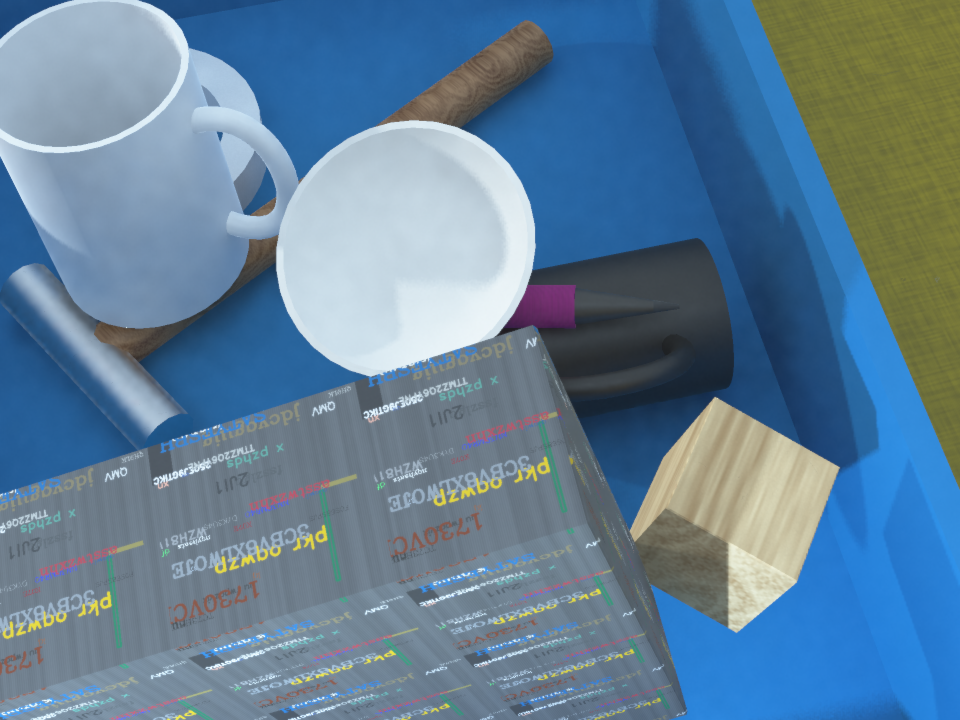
Depth comparison of the block at pixel (x=731, y=515) and the mug at pixel (x=141, y=186): the farther is the mug.
Between the spot at pixel (x=139, y=611) and the spot at pixel (x=752, y=645), the one that comes first in depth is the spot at pixel (x=139, y=611).
The spot at pixel (x=415, y=154) sits 65.0 centimeters from the camera.
